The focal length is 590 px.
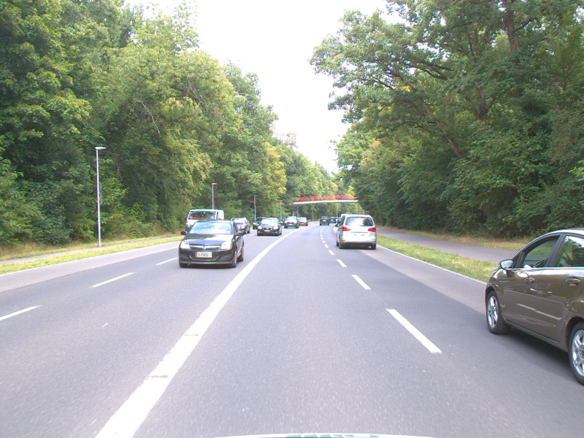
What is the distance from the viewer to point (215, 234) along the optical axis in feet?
63.1

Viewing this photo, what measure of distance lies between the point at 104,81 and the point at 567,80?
29413 millimetres

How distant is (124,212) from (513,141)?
1176 inches

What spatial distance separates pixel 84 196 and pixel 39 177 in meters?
2.77

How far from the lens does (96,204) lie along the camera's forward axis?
123 ft

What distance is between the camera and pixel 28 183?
102 ft

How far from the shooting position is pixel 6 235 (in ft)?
89.7

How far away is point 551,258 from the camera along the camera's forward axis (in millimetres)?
6899

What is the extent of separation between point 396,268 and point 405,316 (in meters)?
9.17

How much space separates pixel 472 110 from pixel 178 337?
117 ft

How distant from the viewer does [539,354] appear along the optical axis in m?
6.78

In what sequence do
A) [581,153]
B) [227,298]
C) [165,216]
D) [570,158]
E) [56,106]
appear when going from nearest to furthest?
1. [227,298]
2. [570,158]
3. [581,153]
4. [56,106]
5. [165,216]

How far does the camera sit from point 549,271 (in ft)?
22.1

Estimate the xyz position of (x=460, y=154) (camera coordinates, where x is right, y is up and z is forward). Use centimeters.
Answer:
(1113, 404, 3871)

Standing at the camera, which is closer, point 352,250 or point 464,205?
point 352,250

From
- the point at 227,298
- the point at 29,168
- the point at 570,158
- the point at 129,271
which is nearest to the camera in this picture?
the point at 227,298

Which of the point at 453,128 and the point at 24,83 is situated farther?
the point at 453,128

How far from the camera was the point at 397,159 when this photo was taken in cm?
5402

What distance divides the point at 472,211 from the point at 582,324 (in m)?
34.5

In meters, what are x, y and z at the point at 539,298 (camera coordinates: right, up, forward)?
(2.84, -0.86, 6.72)

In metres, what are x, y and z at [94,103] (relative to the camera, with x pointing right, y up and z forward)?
(-12.49, 6.98, 37.46)

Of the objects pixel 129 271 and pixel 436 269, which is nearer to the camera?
pixel 129 271

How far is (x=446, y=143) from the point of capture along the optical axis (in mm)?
43002
